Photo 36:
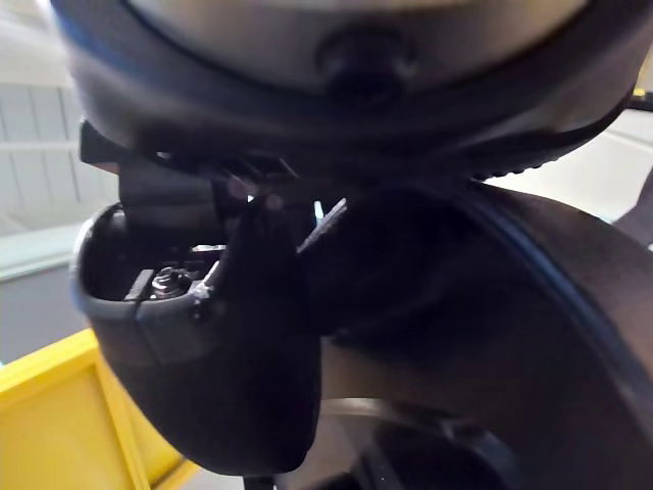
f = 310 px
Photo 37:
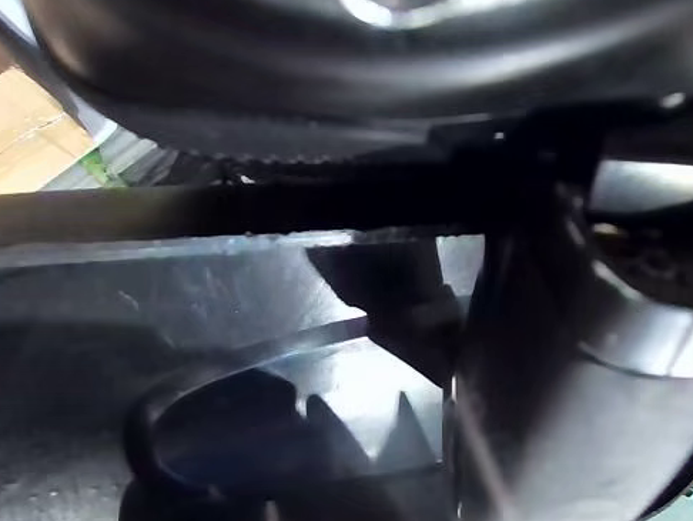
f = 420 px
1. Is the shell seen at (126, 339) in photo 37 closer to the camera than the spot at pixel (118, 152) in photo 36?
No
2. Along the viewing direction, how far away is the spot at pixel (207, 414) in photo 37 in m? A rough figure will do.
0.15m
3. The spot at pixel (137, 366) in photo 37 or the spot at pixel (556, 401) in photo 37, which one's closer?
The spot at pixel (556, 401) in photo 37
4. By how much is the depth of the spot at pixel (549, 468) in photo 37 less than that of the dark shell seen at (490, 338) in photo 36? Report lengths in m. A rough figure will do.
0.03m
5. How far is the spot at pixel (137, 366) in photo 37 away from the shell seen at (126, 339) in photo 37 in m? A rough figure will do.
0.01m
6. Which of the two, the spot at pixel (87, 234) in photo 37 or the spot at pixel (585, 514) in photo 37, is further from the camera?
The spot at pixel (87, 234) in photo 37
